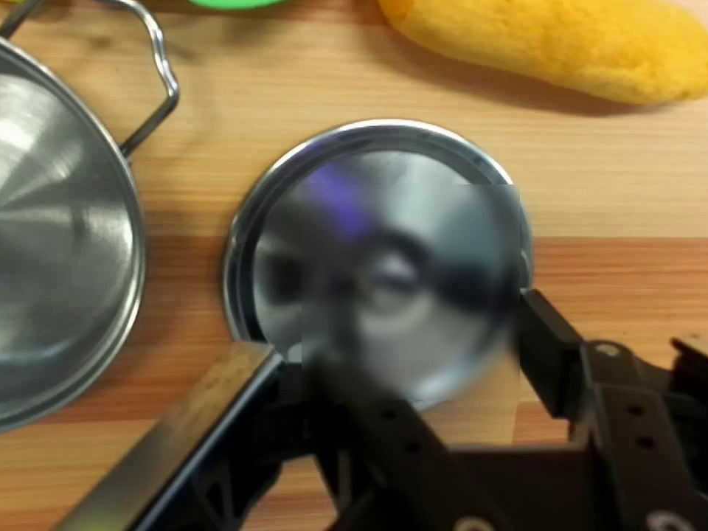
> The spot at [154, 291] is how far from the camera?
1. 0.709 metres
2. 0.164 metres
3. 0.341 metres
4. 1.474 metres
2
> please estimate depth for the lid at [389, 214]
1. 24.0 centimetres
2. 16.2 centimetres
2
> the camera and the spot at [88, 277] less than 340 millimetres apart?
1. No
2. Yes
2
